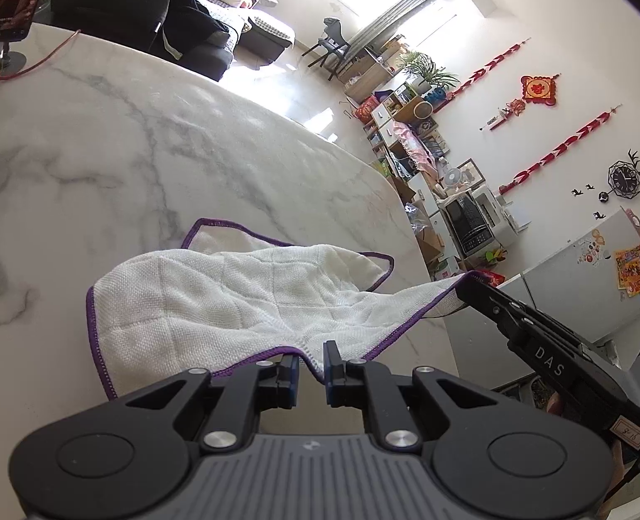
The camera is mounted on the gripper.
marble table pixel: <112, 155>
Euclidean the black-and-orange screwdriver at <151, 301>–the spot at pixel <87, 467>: not in the image
distance from camera to the spot at pixel <314, 25>: 358 centimetres
